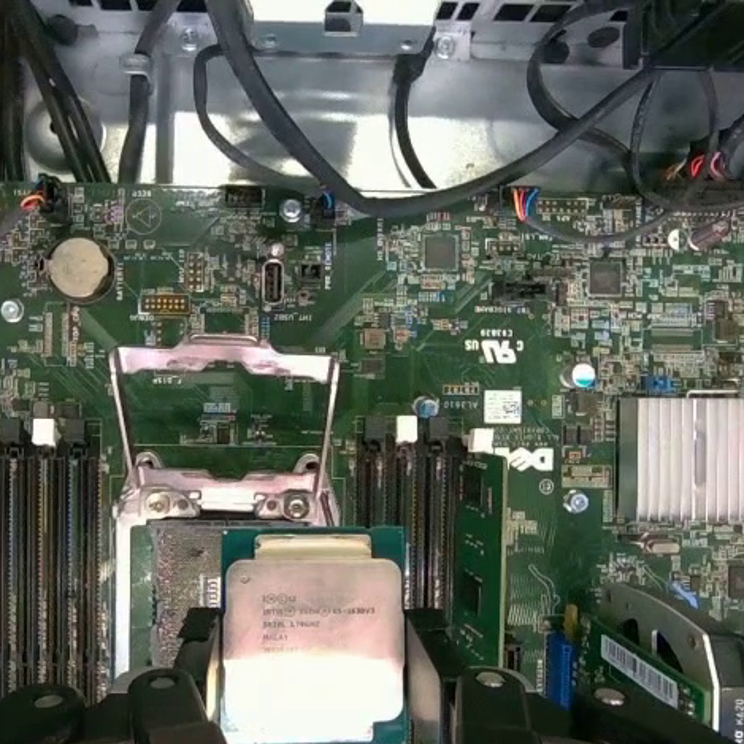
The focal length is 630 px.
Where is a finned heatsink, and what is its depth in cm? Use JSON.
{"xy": [690, 452], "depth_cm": 20.9}
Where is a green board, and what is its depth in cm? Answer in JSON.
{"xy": [416, 308], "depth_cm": 21.7}
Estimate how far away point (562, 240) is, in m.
0.22
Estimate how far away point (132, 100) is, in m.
0.23
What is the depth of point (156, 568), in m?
0.21
